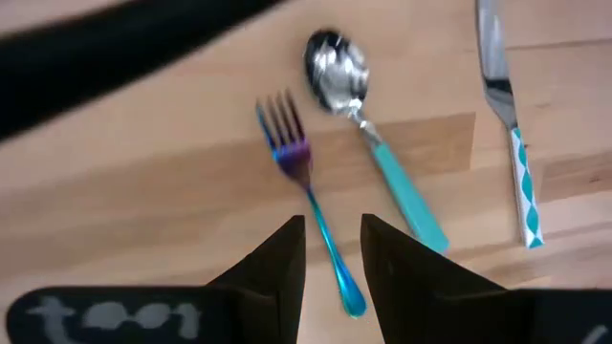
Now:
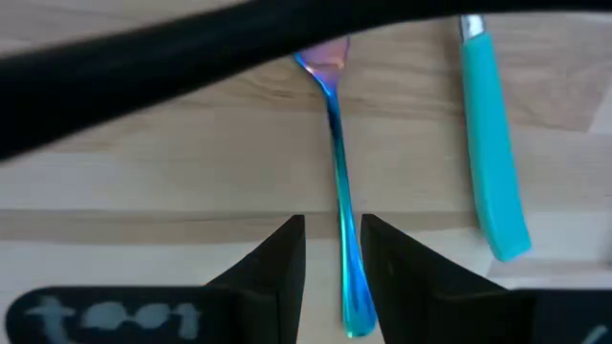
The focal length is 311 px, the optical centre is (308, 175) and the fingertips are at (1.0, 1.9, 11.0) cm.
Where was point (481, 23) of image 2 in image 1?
[376, 134]
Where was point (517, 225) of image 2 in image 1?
[435, 229]
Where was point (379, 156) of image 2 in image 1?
[343, 210]
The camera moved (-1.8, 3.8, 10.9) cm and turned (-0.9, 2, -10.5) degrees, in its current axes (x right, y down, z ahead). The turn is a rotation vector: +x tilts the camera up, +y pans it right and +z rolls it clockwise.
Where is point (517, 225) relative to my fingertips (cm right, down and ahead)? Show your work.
Same point in image 1: (435, 229)
Lens distortion: small
With the camera's turn undone = (435, 229) rotated by (0.9, -2, 10.5) degrees = (411, 244)
Parallax in x = 411 - 517 = -106 px
Pixels from centre = 411 - 308 = 103 px
Depth = (focal length * move right - pixels from centre * move ahead) / parallax = (311 * (-1.8) - 103 * 10.9) / (-106) = (-559.8 - 1122.7) / (-106) = -1682.5 / (-106) = 15.9 cm
Right of the camera ~ 10.9 cm
Down from the camera ~ 2.6 cm
From the fingertips = (right, down, depth) - fingertips = (10.9, 2.6, 15.9) - (1.0, 1.9, 11.0) = (9.9, 0.7, 4.9) cm
Would the fingertips close on that exact spot? no
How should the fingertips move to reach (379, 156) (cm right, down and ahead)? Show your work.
Same point in image 1: (343, 210)
Lens distortion: small
With the camera's turn undone = (343, 210) rotated by (0.9, -2, 10.5) degrees = (326, 210)
Parallax in y = 210 - 156 = 54 px
Pixels from centre = 210 - 175 = 35 px
Depth = (focal length * move down - pixels from centre * move ahead) / parallax = (311 * 3.8 - 35 * 10.9) / 54 = (1181.8 - 381.5) / 54 = 800.3 / 54 = 14.8 cm
Right of the camera = (x - centre x) * depth / focal length = (379 - 308) * 14.8 / 311 = 3.4 cm
Down from the camera = (y - centre y) * depth / focal length = (156 - 175) * 14.8 / 311 = -0.9 cm
From the fingertips = (right, down, depth) - fingertips = (3.4, -0.9, 14.8) - (1.0, 1.9, 11.0) = (2.4, -2.8, 3.8) cm
Would the fingertips close on that exact spot? no
